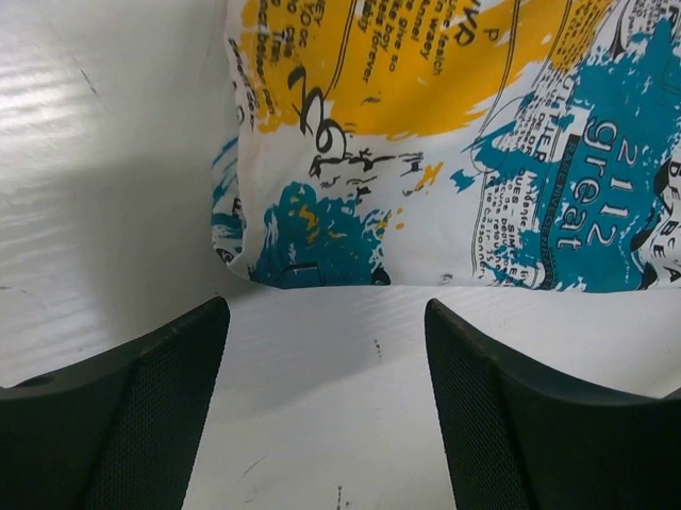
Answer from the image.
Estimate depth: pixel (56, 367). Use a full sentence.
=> Along the camera's viewing axis, pixel (56, 367) is 13.8 centimetres out.
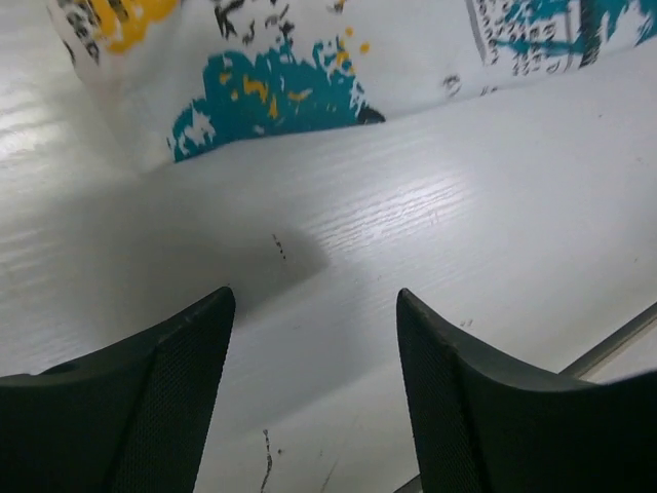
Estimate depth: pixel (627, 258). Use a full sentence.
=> Along the camera's viewing axis, pixel (627, 258) is 27.5 centimetres out.
